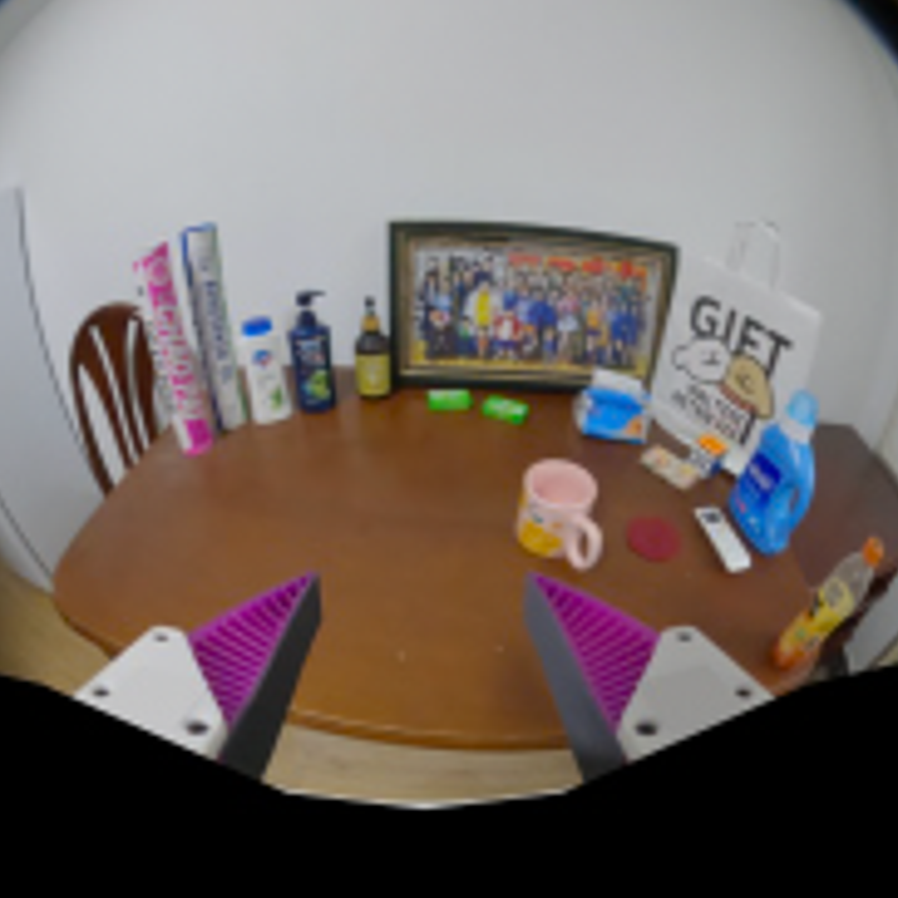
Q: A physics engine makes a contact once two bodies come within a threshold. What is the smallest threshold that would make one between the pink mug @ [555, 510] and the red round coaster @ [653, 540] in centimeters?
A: Approximately 5.9 centimeters.
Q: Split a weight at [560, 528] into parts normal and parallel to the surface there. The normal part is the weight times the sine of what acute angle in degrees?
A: Approximately 1°.
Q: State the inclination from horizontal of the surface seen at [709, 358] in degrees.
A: Approximately 86°.
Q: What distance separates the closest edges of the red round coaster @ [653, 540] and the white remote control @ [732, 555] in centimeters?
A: Approximately 4.6 centimeters.
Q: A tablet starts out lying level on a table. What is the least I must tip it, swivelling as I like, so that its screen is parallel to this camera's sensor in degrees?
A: Approximately 54°.
